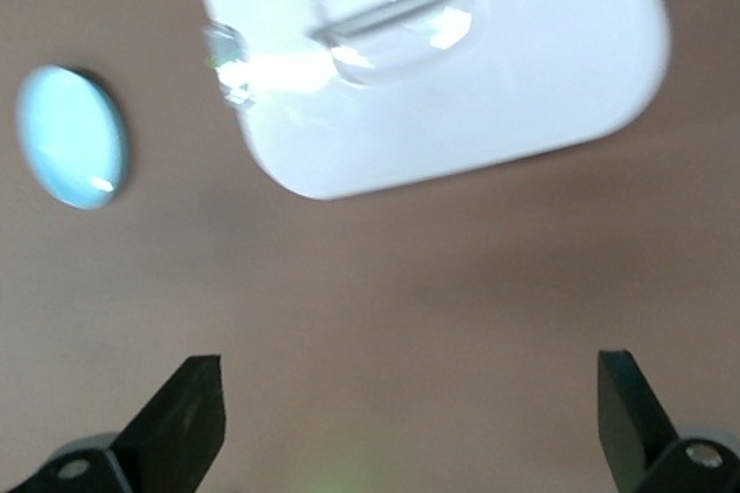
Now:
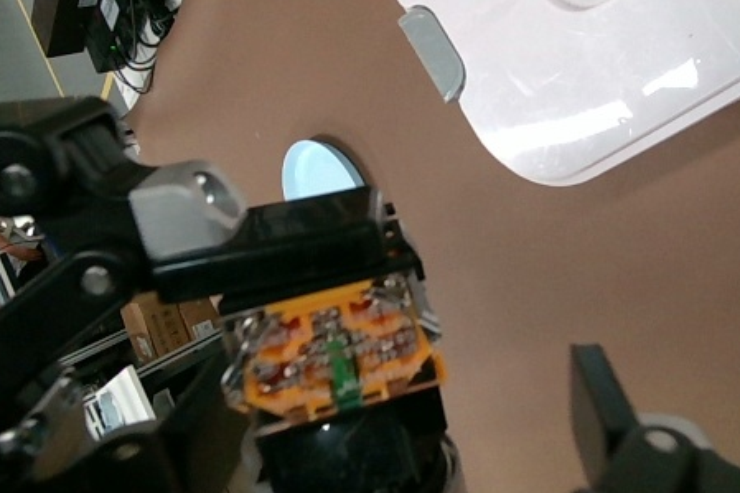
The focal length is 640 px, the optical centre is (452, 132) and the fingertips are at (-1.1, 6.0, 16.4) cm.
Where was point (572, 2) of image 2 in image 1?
[350, 74]
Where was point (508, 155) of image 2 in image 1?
[273, 165]
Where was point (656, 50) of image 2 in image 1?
[398, 128]
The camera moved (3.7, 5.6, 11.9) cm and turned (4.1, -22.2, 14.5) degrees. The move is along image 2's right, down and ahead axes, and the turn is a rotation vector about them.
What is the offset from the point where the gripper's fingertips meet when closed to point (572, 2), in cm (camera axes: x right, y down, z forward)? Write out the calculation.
In image 1: (350, 74)
Lens distortion: small
Without the rotation = (350, 74) rotated by (-4.1, 22.2, -14.5) degrees = (593, 115)
Parallax in y = 115 - 2 = 113 px
Pixels from centre = 115 - 132 = -17 px
Depth = (focal length × move down - pixels from centre × move ahead) / parallax = (640 × 5.6 - (-17) × 11.9) / 113 = (3584 - (-202.3)) / 113 = 3786.3 / 113 = 33.5 cm
Right of the camera = (x - centre x) × depth / focal length = (572 - 452) × 33.5 / 640 = 6.3 cm
Down from the camera = (y - centre y) × depth / focal length = (2 - 132) × 33.5 / 640 = -6.8 cm
From the fingertips = (right, down, depth) - fingertips = (6.3, -6.8, 33.5) - (-1.1, 6.0, 16.4) = (7.4, -12.8, 17.1) cm
Between the fingers? no
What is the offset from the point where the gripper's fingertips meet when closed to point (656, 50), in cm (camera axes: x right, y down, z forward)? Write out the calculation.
In image 1: (398, 128)
Lens distortion: small
Without the rotation = (398, 128) rotated by (-4.1, 22.2, -14.5) degrees = (657, 156)
Parallax in y = 156 - 50 = 106 px
Pixels from centre = 156 - 132 = 24 px
Depth = (focal length × move down - pixels from centre × move ahead) / parallax = (640 × 5.6 - 24 × 11.9) / 106 = (3584 - 285.6) / 106 = 3298.4 / 106 = 31.1 cm
Right of the camera = (x - centre x) × depth / focal length = (656 - 452) × 31.1 / 640 = 9.9 cm
Down from the camera = (y - centre y) × depth / focal length = (50 - 132) × 31.1 / 640 = -4.0 cm
From the fingertips = (right, down, depth) - fingertips = (9.9, -4.0, 31.1) - (-1.1, 6.0, 16.4) = (11.0, -10.0, 14.7) cm
Between the fingers? no
